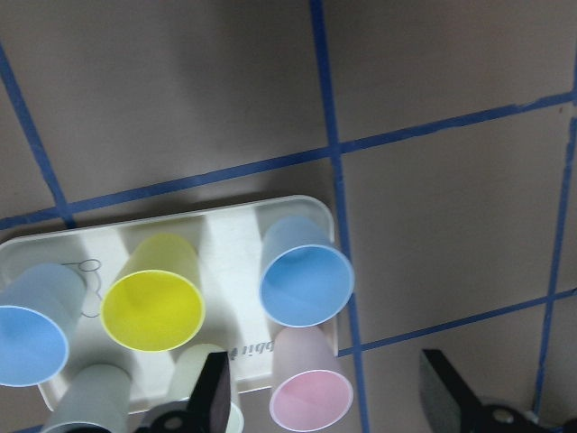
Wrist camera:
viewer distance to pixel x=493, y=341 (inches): 20
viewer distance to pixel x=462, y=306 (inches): 19
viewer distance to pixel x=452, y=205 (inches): 17
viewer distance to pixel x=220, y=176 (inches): 14
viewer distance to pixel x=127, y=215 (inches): 14
